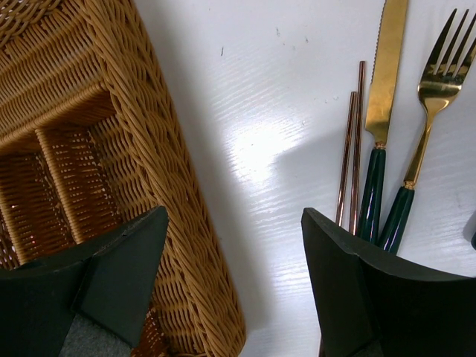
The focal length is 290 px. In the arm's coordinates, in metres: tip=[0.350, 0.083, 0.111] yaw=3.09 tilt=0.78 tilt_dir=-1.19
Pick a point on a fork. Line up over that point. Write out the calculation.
Fork: pixel (442, 81)
Spot straight below the gripper: (282, 180)
Offset right in the image ≈ 0.102 m
Offset up in the image ≈ 0.072 m
Image right, in the arm's axes = (cos(yaw), sin(yaw)) = (cos(3.09), sin(3.09)) = (-0.999, 0.052)
Image up, in the arm's axes = (-sin(yaw), cos(yaw)) = (-0.052, -0.999)
Move = offset right × image right + offset up × image up = 0.102 × (-0.999, 0.052) + 0.072 × (-0.052, -0.999) = (-0.106, -0.067) m
New position = tip + move = (0.350, 0.083) + (-0.106, -0.067) = (0.244, 0.016) m
Length of the move = √((-0.106)² + (-0.067)²) = 0.125 m
Lined up already (within 0.02 m)? 0.125 ≥ 0.02, so no
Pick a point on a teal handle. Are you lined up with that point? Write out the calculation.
Teal handle: pixel (392, 233)
Spot straight below the gripper: (282, 180)
Offset right in the image ≈ 0.083 m
Offset up in the image ≈ -0.032 m
Image right, in the arm's axes = (cos(yaw), sin(yaw)) = (cos(3.09), sin(3.09)) = (-0.999, 0.052)
Image up, in the arm's axes = (-sin(yaw), cos(yaw)) = (-0.052, -0.999)
Move = offset right × image right + offset up × image up = 0.083 × (-0.999, 0.052) + (-0.032) × (-0.052, -0.999) = (-0.081, 0.036) m
New position = tip + move = (0.350, 0.083) + (-0.081, 0.036) = (0.269, 0.119) m
Length of the move = √((-0.081)² + 0.036²) = 0.089 m
Lined up (within 0.02 m)? 0.089 ≥ 0.02, so no
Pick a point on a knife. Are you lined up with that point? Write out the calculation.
Knife: pixel (394, 15)
Spot straight below the gripper: (282, 180)
Offset right in the image ≈ 0.071 m
Offset up in the image ≈ 0.115 m
Image right, in the arm's axes = (cos(yaw), sin(yaw)) = (cos(3.09), sin(3.09)) = (-0.999, 0.052)
Image up, in the arm's axes = (-sin(yaw), cos(yaw)) = (-0.052, -0.999)
Move = offset right × image right + offset up × image up = 0.071 × (-0.999, 0.052) + 0.115 × (-0.052, -0.999) = (-0.077, -0.111) m
New position = tip + move = (0.350, 0.083) + (-0.077, -0.111) = (0.273, -0.028) m
Length of the move = √((-0.077)² + (-0.111)²) = 0.135 m
Lined up (within 0.02 m)? 0.135 ≥ 0.02, so no
